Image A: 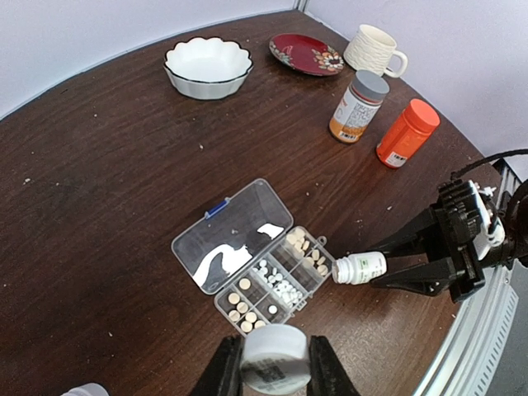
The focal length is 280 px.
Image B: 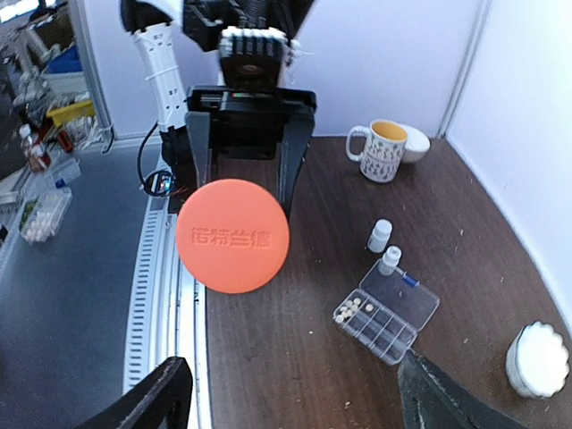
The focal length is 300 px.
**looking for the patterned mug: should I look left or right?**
Right

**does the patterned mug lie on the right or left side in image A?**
Right

